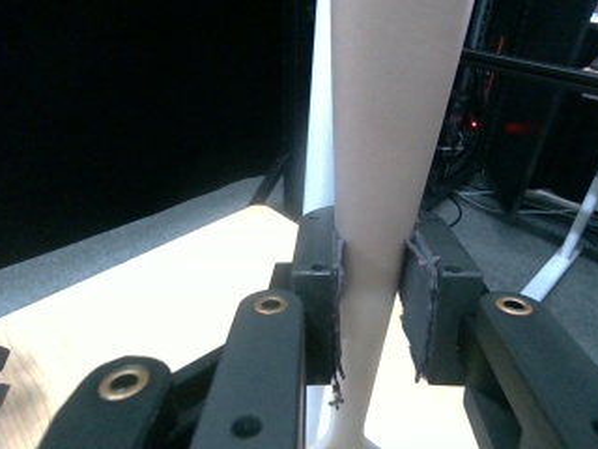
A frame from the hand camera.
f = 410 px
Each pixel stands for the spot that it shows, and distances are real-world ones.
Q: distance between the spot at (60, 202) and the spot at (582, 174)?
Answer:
Best guess: 2.003 m.
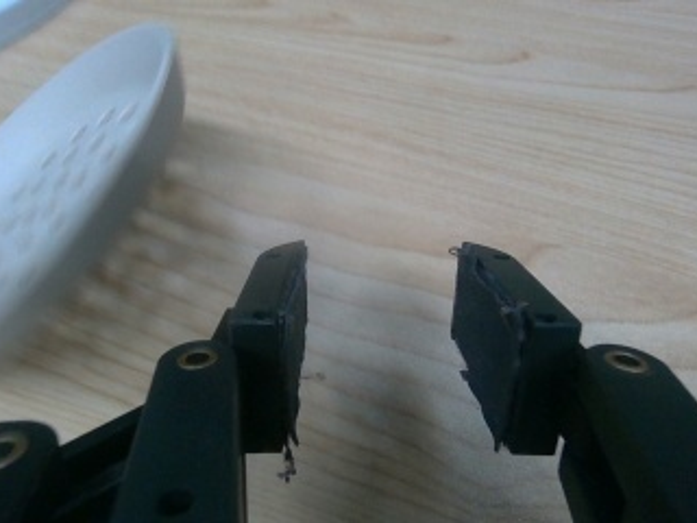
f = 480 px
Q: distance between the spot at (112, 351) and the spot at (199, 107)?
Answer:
Best guess: 0.097 m.
